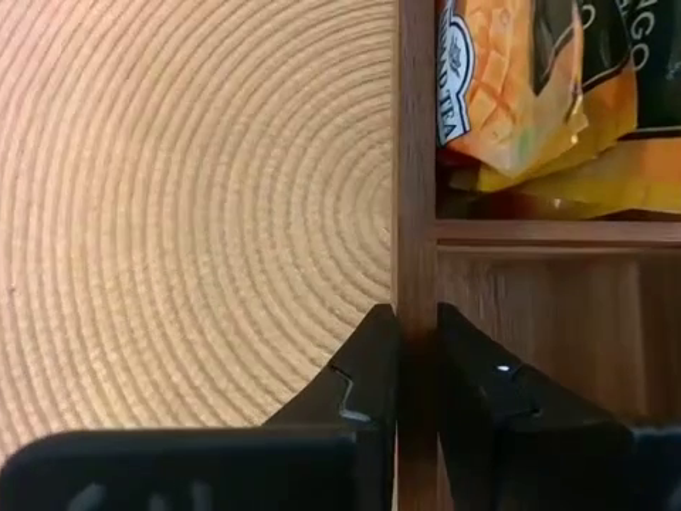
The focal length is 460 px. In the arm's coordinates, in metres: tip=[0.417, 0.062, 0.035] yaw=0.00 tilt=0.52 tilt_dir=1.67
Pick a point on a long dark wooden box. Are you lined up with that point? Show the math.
Long dark wooden box: at (414, 256)
Where the gripper would land: (416, 329)
Gap right in the image ≈ -0.001 m
Gap up in the image ≈ 0.015 m
Image right, in the arm's axes = (cos(yaw), sin(yaw)) = (cos(0.00), sin(0.00)) = (1.000, 0.000)
Image up, in the arm's axes = (-sin(yaw), cos(yaw)) = (0.000, 1.000)
Move = gap right · image right + gap up · image up = -0.001 · (1.000, 0.000) + 0.015 · (0.000, 1.000) = (-0.001, 0.015) m
Target = tip + move = (0.417, 0.062) + (-0.001, 0.015) = (0.416, 0.077) m
Distance to move = √((-0.001)² + 0.015²) = 0.015 m
Lined up (within 0.02 m)? 0.015 < 0.02, so yes
